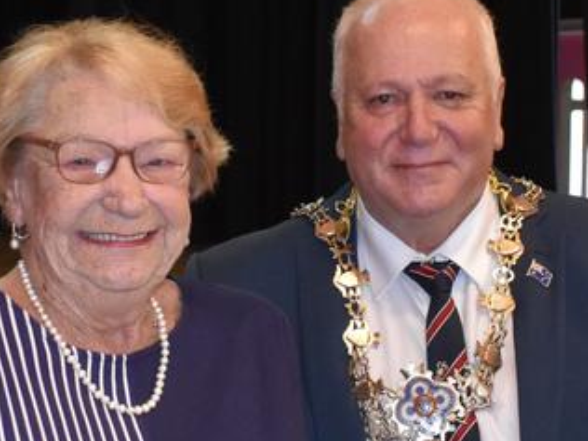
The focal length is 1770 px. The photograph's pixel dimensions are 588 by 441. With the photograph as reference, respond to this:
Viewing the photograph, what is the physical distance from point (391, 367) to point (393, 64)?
402mm

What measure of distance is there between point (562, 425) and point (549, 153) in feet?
26.7

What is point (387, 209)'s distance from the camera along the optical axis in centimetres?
237

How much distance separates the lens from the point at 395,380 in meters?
2.35

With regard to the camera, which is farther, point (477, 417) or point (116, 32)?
point (477, 417)

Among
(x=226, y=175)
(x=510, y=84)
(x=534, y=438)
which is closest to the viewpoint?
(x=534, y=438)

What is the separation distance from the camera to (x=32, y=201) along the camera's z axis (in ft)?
5.76

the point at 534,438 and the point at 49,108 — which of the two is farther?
the point at 534,438

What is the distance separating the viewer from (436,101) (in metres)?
2.32

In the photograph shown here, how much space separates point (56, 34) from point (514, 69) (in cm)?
882

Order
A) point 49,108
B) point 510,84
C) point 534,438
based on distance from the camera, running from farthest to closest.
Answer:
point 510,84 → point 534,438 → point 49,108

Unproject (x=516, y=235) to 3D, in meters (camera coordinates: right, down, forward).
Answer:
(0.30, 0.02, 2.40)

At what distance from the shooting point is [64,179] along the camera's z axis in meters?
1.72

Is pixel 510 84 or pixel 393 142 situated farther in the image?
pixel 510 84

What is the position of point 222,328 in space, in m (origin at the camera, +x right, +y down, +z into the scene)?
(-0.08, 0.11, 1.86)

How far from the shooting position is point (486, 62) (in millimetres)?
2361

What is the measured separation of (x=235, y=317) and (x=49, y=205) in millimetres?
258

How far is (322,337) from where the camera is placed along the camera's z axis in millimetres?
2360

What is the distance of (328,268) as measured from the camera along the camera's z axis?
2.42 metres

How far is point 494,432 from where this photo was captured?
2.32m

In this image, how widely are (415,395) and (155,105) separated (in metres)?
0.73

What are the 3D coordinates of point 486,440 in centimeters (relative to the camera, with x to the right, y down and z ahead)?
(25, 29, 231)

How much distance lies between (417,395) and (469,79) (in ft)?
1.37
